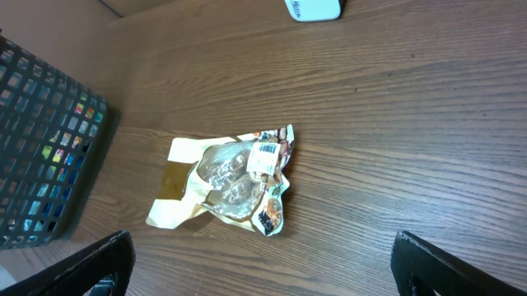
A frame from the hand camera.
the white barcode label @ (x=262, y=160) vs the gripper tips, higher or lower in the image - higher
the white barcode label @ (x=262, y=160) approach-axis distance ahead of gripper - 10 inches
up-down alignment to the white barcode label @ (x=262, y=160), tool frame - down: 4 inches
